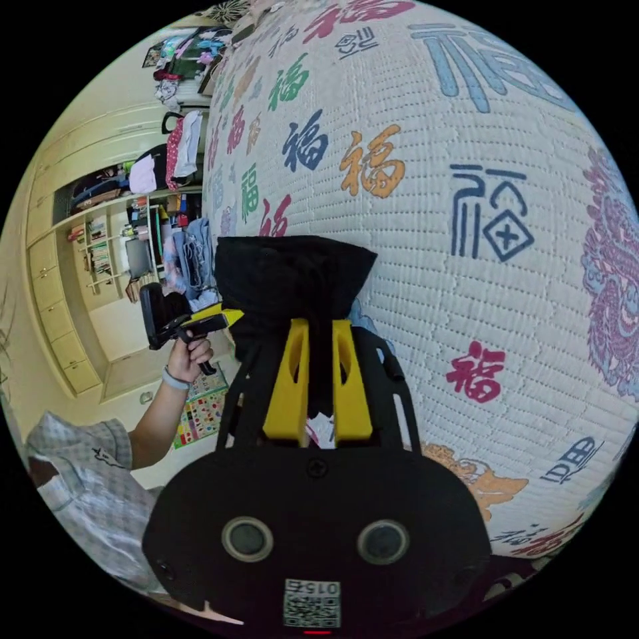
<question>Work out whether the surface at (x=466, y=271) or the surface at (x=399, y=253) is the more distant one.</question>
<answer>the surface at (x=399, y=253)</answer>
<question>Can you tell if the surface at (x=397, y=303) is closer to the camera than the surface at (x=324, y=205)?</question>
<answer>yes</answer>
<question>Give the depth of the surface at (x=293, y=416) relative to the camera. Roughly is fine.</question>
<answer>around 6 centimetres</answer>
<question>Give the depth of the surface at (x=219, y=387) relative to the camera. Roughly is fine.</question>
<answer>around 173 centimetres</answer>
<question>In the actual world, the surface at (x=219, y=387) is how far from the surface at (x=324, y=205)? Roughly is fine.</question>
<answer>around 207 centimetres</answer>
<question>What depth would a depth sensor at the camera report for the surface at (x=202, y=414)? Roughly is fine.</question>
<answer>around 139 centimetres</answer>
